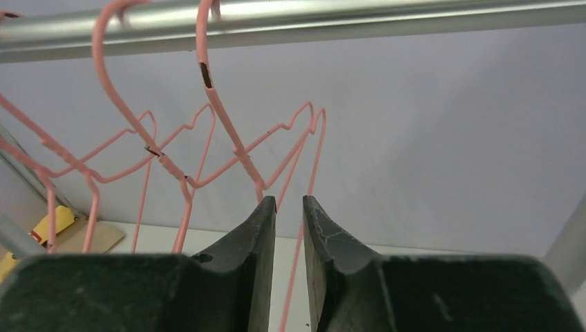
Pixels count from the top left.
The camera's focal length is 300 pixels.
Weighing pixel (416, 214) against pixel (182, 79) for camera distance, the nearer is pixel (182, 79).
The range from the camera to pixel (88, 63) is 19.3 in.
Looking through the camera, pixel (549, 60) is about 14.4 in away.
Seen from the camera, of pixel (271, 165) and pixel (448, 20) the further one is pixel (271, 165).
